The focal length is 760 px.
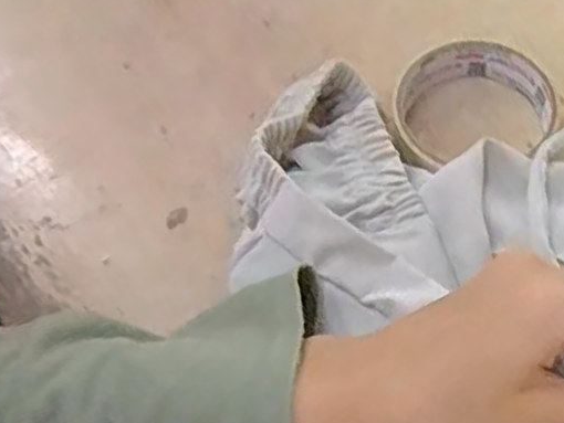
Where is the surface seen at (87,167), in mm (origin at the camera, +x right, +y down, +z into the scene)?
(-97, -20, 432)

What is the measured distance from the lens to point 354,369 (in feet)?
0.849

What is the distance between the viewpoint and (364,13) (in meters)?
0.451

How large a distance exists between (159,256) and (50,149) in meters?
0.090

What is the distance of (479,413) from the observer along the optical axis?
0.237 metres

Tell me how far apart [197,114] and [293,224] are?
13.8 cm

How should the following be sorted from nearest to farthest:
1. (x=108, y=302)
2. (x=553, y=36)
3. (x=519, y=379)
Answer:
(x=519, y=379) < (x=108, y=302) < (x=553, y=36)

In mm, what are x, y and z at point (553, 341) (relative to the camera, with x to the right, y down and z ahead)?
(85, 40, 225)

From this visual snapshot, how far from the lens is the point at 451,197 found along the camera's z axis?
1.121 ft

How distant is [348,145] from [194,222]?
93 millimetres

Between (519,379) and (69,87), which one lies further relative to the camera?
(69,87)

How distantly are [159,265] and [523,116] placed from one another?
20.6 centimetres

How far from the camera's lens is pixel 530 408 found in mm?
235

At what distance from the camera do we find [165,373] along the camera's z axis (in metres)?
0.298

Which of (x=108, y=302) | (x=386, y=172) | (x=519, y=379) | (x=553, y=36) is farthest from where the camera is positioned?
(x=553, y=36)

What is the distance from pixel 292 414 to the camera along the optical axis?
0.847 feet

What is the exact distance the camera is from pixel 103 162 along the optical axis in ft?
1.418

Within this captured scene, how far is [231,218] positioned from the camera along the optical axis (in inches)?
15.84

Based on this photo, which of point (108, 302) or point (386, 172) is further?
point (108, 302)

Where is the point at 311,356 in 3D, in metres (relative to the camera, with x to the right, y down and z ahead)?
(0.010, 0.052, 0.273)

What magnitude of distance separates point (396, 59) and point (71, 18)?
7.47 inches

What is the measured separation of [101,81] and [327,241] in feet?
0.648
